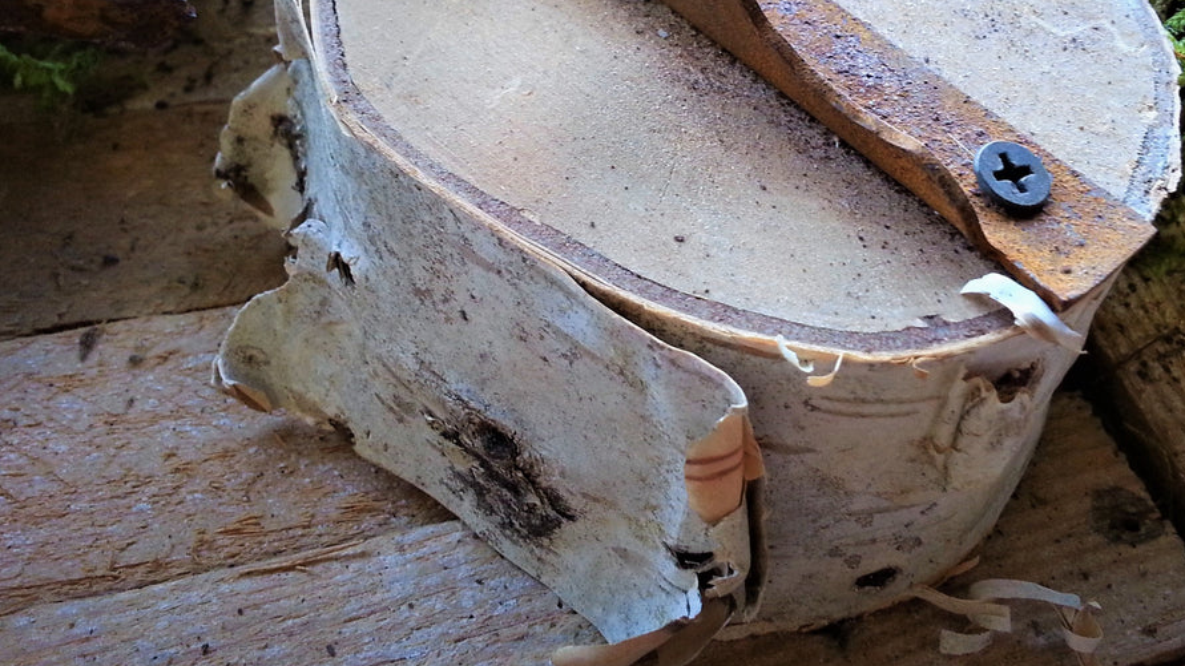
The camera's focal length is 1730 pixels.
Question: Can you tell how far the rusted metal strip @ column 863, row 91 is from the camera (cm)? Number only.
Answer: 20.1

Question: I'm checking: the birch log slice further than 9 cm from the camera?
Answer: yes

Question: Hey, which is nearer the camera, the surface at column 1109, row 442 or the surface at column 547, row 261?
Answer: surface at column 547, row 261

